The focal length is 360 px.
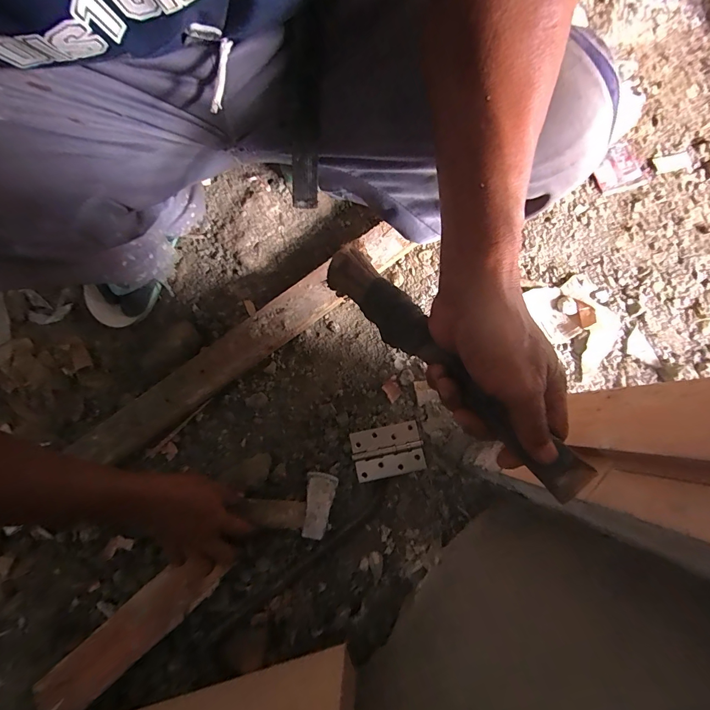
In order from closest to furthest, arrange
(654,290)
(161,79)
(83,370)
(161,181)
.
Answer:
1. (161,79)
2. (161,181)
3. (83,370)
4. (654,290)

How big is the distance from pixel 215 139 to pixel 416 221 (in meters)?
0.211

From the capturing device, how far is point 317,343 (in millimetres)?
565

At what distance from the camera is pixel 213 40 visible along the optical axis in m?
0.273

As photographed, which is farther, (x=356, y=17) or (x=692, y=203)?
(x=692, y=203)

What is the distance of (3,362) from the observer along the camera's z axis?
54.9 cm

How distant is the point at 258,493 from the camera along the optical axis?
0.509 meters

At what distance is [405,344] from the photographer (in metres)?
0.292

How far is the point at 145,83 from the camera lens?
11.22 inches

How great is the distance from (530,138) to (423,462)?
40.9cm

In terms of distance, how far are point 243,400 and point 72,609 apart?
1.149ft

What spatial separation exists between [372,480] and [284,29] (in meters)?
0.508

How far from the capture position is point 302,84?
0.304 meters

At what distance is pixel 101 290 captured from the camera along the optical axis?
557mm

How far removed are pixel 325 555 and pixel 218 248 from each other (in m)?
0.494

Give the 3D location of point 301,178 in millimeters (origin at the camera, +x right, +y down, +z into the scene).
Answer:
(-50, -164, 335)

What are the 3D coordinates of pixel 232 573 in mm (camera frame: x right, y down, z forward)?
(-166, 296, 487)

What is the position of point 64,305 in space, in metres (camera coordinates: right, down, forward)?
(-0.460, -0.078, 0.570)

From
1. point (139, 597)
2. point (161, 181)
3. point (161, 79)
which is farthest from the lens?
point (139, 597)

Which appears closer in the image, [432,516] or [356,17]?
[356,17]

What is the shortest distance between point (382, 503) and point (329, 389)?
0.598 feet

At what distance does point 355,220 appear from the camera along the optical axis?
0.609 m

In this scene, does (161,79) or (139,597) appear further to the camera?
(139,597)
